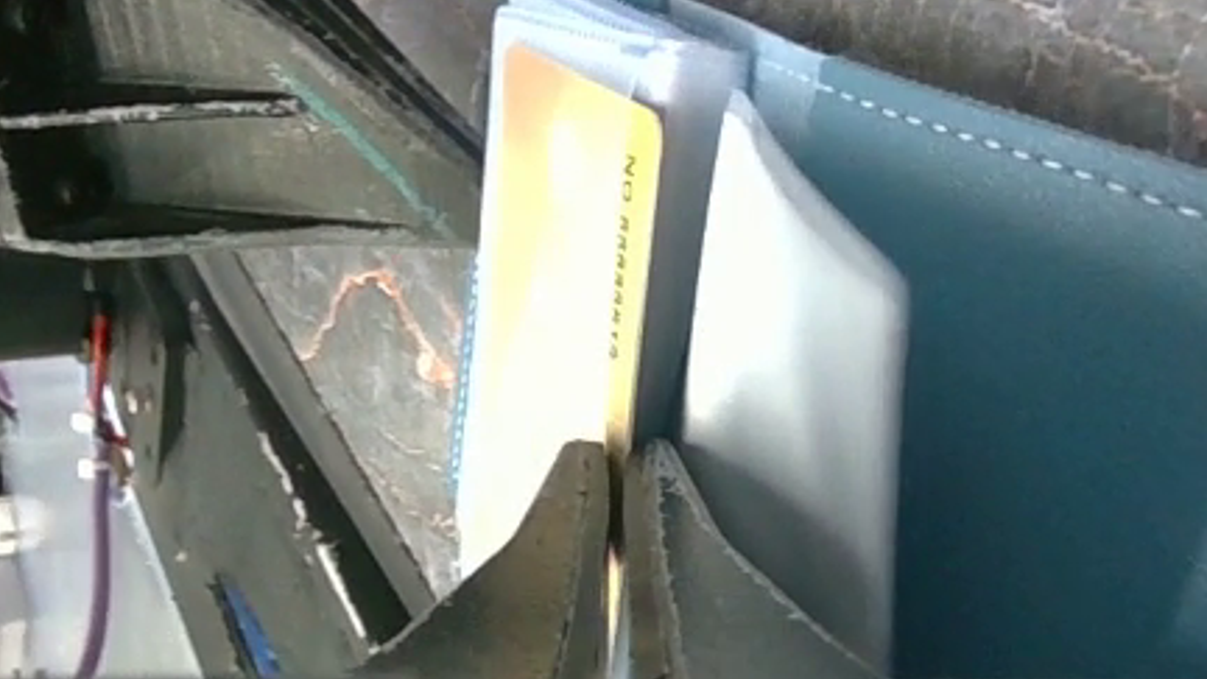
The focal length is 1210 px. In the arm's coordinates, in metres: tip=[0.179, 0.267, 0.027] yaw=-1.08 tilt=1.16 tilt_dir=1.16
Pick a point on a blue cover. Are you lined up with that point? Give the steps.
Blue cover: pixel (1174, 328)
Where the gripper would land if it went straight down: (750, 446)
Offset right in the image ≈ 0.064 m
Offset up in the image ≈ 0.020 m
Image right, in the arm's axes = (cos(yaw), sin(yaw)) = (cos(-1.08), sin(-1.08)) = (0.471, -0.882)
Image up, in the arm's axes = (-sin(yaw), cos(yaw)) = (0.882, 0.471)
Move = offset right * image right + offset up * image up = 0.064 * (0.471, -0.882) + 0.020 * (0.882, 0.471) = (0.048, -0.047) m
Goal = tip + move = (0.179, 0.267) + (0.048, -0.047) = (0.227, 0.220) m
Length of the move = sqrt(0.048^2 + (-0.047)^2) = 0.067 m
Lined up (within 0.02 m)? 0.067 >= 0.02, so no
